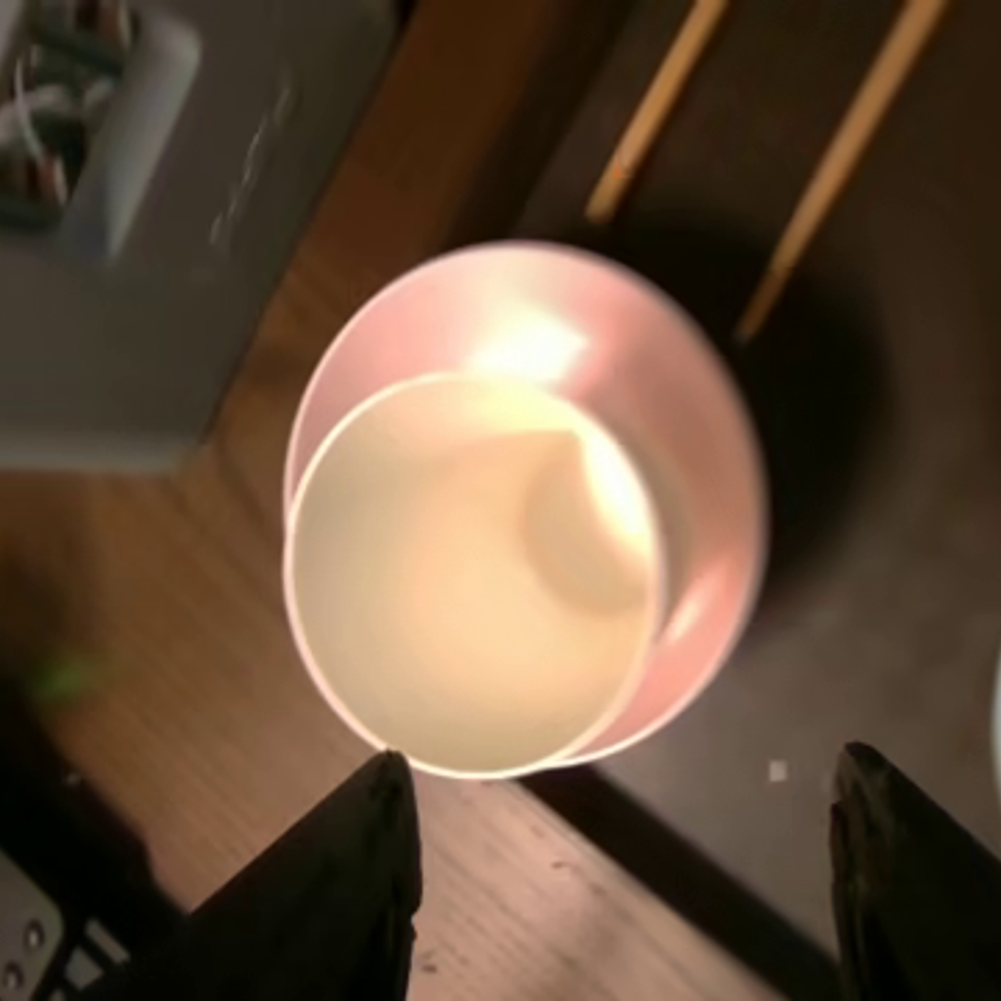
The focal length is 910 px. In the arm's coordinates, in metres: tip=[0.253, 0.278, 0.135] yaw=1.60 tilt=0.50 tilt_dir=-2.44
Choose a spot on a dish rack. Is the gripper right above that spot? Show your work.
Dish rack: at (145, 196)
Where the gripper would land: (790, 609)
Gap right in the image ≈ -0.153 m
Gap up in the image ≈ 0.104 m
Image right, in the arm's axes = (cos(yaw), sin(yaw)) = (cos(1.60), sin(1.60)) = (-0.029, 1.000)
Image up, in the arm's axes = (-sin(yaw), cos(yaw)) = (-1.000, -0.029)
Move = gap right · image right + gap up · image up = -0.153 · (-0.029, 1.000) + 0.104 · (-1.000, -0.029) = (-0.100, -0.156) m
Goal = tip + move = (0.253, 0.278) + (-0.100, -0.156) = (0.153, 0.122) m
Distance to move = √((-0.100)² + (-0.156)²) = 0.185 m
Lined up (within 0.02 m)? 0.185 ≥ 0.02, so no
